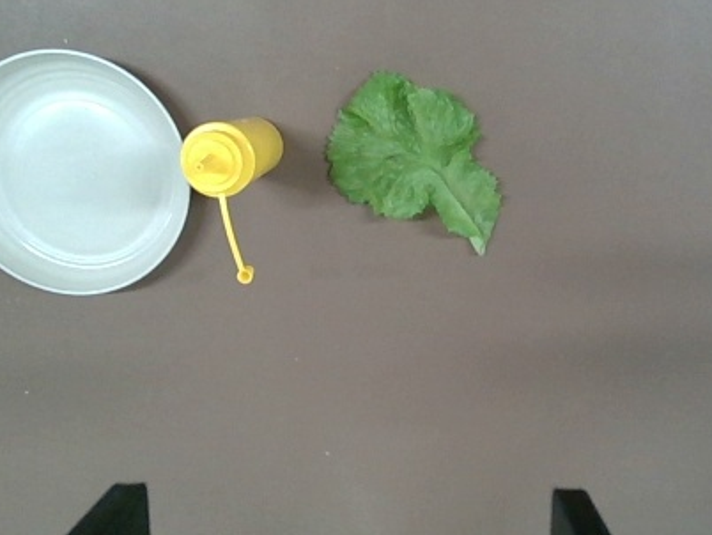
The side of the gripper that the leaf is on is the right.
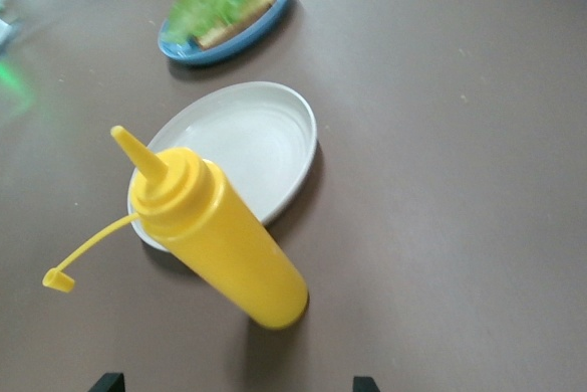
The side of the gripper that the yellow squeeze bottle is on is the left.
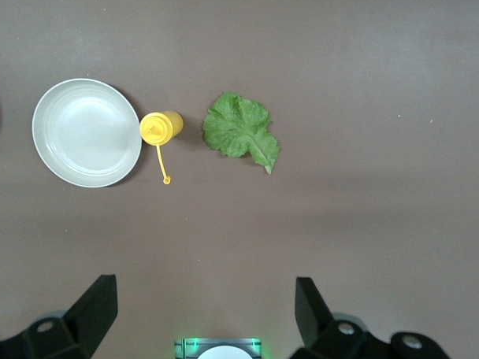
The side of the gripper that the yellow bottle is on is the left.
